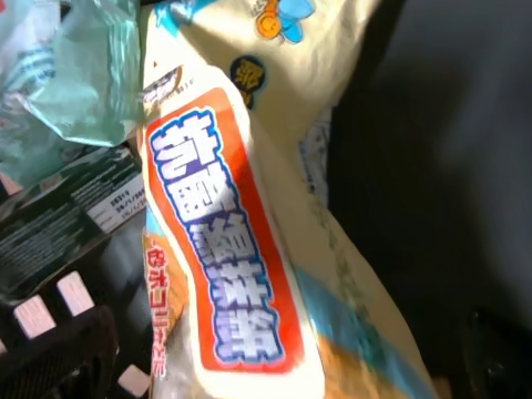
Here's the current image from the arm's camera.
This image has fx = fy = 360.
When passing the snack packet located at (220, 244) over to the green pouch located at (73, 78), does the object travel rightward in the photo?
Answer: No.
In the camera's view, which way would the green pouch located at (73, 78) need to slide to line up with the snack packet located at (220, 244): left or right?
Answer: Right.
